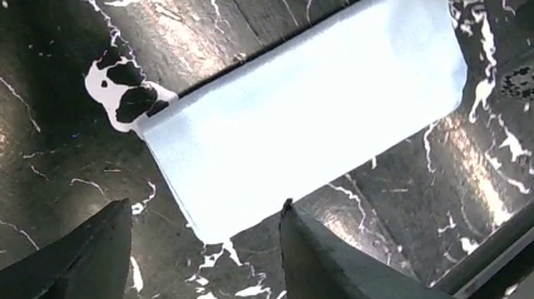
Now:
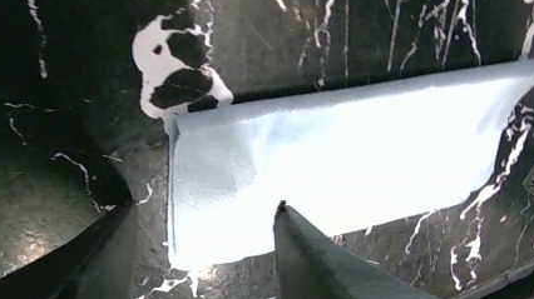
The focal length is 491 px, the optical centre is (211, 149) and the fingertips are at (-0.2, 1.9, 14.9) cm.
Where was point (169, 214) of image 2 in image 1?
[178, 200]
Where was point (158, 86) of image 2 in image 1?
[117, 108]
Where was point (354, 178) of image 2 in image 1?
[321, 121]
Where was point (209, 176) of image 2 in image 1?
[190, 161]
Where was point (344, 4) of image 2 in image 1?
out of view
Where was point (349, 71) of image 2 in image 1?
[261, 40]
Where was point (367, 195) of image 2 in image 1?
[347, 131]
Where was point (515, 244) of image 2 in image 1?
out of view
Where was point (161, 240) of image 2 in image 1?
[183, 223]
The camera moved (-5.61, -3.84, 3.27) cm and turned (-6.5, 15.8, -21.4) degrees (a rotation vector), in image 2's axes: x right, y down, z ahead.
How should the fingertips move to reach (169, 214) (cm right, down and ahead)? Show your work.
In image 1: (178, 200)
Lens distortion: small
Corrected for the turn = (178, 200) rotated by (6.5, -15.8, 21.4) degrees = (32, 104)
Shift in x = 32 − 169 = -137 px
Pixels from centre = 32 − 211 = -179 px
Depth = (focal length × move right − pixels from centre × move ahead) / shift = (491 × (-5.61) − (-179) × 3.27) / (-137) = (-2754.51 − (-585.33)) / (-137) = -2169.18 / (-137) = 15.8 cm
Right of the camera = (x − centre x) × depth / focal length = (169 − 211) × 15.8 / 491 = -1.4 cm
Down from the camera = (y − centre y) × depth / focal length = (214 − 149) × 15.8 / 491 = 2.1 cm
Offset = (right, down, depth) − fingertips = (-1.4, 2.1, 15.8) − (-0.2, 1.9, 14.9) = (-1.2, 0.2, 0.9) cm
Between the fingers? yes
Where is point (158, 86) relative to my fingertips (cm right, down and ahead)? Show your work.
In image 1: (117, 108)
Lens distortion: small
Corrected for the turn = (117, 108) rotated by (6.5, -15.8, 21.4) degrees = (0, -17)
Shift in x = 0 − 158 = -158 px
Pixels from centre = 0 − 211 = -211 px
Depth = (focal length × move right − pixels from centre × move ahead) / shift = (491 × (-5.61) − (-211) × 3.27) / (-158) = (-2754.51 − (-689.97)) / (-158) = -2064.54 / (-158) = 13.1 cm
Right of the camera = (x − centre x) × depth / focal length = (158 − 211) × 13.1 / 491 = -1.4 cm
Down from the camera = (y − centre y) × depth / focal length = (86 − 149) × 13.1 / 491 = -1.7 cm
Offset = (right, down, depth) − fingertips = (-1.4, -1.7, 13.1) − (-0.2, 1.9, 14.9) = (-1.2, -3.6, -1.8) cm
Between the fingers? no
